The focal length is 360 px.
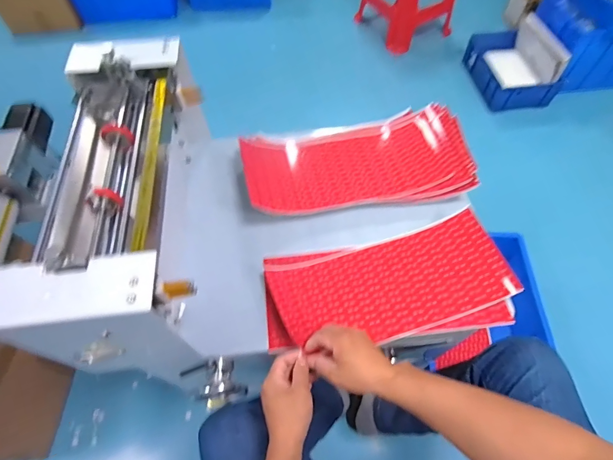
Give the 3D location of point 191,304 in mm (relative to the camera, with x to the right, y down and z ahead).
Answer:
(-206, 133, 650)

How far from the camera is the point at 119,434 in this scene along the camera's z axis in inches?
42.30

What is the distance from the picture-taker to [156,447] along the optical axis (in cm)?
112.7

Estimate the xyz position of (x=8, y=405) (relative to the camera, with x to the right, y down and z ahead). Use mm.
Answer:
(-712, 420, 871)

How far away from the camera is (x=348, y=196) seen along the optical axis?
74.5 centimetres

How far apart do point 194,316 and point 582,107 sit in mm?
2196

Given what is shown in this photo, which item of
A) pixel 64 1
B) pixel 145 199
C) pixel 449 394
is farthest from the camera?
pixel 64 1

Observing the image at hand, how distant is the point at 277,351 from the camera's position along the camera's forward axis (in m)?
0.619

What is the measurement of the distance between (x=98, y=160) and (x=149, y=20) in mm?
2066

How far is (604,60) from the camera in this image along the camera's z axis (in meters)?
1.607

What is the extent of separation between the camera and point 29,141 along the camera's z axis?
913 millimetres

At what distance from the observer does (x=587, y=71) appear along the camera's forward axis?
1636 millimetres

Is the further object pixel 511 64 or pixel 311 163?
pixel 511 64

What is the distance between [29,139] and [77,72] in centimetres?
43.2

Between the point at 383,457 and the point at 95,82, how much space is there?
3.614 ft

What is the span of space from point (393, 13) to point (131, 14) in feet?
5.041

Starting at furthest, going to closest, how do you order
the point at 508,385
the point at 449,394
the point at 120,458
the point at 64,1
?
the point at 64,1 → the point at 120,458 → the point at 508,385 → the point at 449,394

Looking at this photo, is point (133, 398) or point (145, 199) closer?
point (145, 199)

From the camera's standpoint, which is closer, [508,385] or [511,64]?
[508,385]

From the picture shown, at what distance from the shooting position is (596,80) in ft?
5.595

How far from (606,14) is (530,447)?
1.911 metres

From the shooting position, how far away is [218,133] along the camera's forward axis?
8.915 feet

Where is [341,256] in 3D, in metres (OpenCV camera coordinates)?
(0.067, 0.050, 0.704)
